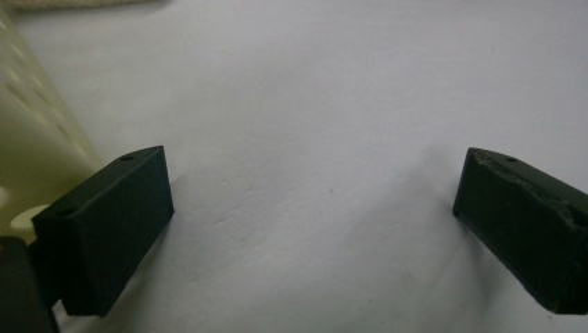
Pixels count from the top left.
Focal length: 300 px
(1) Find the depth of the point at (79, 186). Measure in inches.
Solution: 2.6
(2) Estimate how far from the lens the basket seen at (35, 131) is. Measure in inches.
Solution: 2.4
(3) Has the point at (85, 67) got more than 6 inches of space between it and the camera?
Solution: no
(4) Give the depth of the point at (390, 67) relative to the camera. Measure in inches.
Solution: 4.8
(5) I want to know how far the point at (517, 150) is from the camera. Measure in inches.
Solution: 4.3
(6) How far back from the lens is the point at (132, 20)? Measure in inches.
Solution: 5.1
(7) Tell me how far it is between the point at (169, 79) and the basket seen at (35, 131). Measure in inches.
Solution: 2.4
